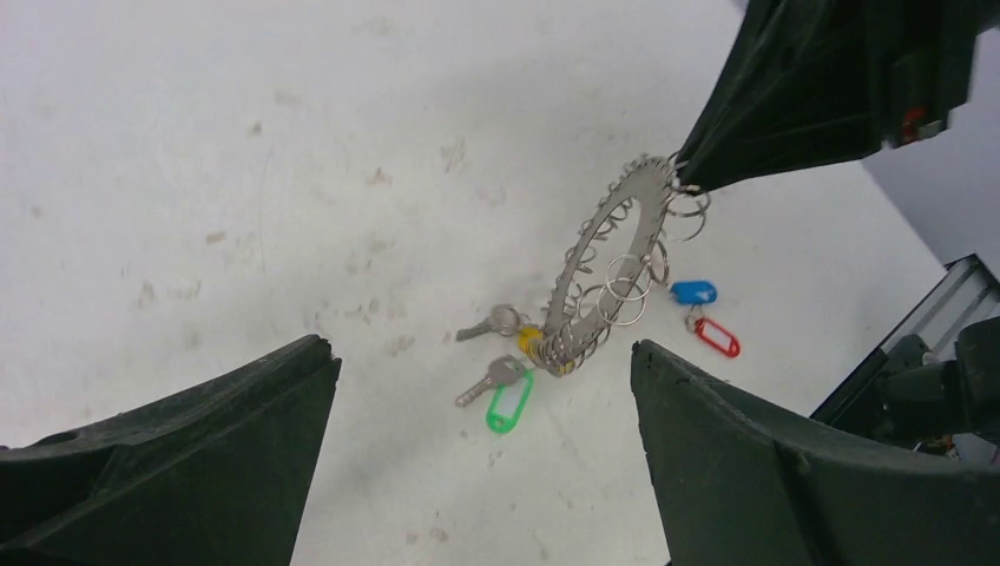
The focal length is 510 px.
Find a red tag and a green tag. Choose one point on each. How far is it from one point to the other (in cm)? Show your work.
Red tag: at (717, 336), depth ≈ 44.8 cm
Green tag: at (508, 401), depth ≈ 36.2 cm
Difference in the image plane ≈ 19.0 cm
Depth difference = 44.8 - 36.2 = 8.6 cm
Total distance = √(difference in the image plane² + depth difference²) = √(19.0² + 8.6²) = 20.9 cm
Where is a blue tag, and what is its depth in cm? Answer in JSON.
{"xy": [692, 291], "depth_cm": 45.4}
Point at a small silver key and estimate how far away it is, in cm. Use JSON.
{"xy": [505, 370], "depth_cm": 37.1}
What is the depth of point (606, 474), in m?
0.367
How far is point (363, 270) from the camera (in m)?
0.363
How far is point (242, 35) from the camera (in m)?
0.402
